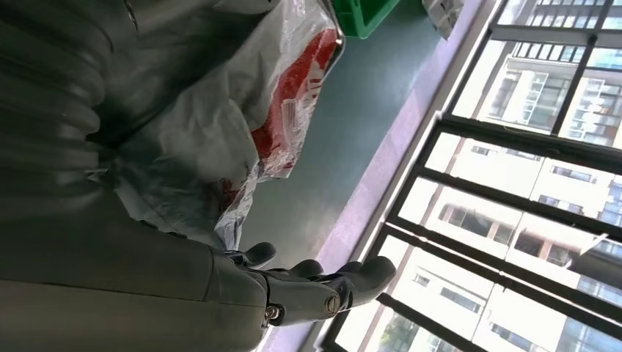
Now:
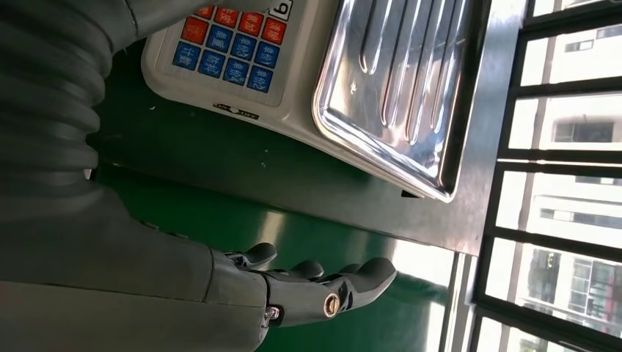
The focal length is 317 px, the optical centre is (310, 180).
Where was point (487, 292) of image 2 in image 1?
[337, 341]
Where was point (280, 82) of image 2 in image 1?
out of view
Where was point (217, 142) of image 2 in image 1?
out of view
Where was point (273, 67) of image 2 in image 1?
out of view
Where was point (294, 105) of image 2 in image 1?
out of view
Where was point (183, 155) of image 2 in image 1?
out of view
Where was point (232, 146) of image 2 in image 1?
out of view
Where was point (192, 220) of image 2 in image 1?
out of view
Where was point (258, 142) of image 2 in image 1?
out of view
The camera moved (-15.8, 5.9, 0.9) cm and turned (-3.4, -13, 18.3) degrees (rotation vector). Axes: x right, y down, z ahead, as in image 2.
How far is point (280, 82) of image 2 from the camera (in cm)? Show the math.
In image 1: out of view, so can't triangulate
Estimated depth ≈ 20.9 cm
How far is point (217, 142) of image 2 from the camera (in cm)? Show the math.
In image 1: out of view, so can't triangulate
Estimated depth ≈ 25.6 cm
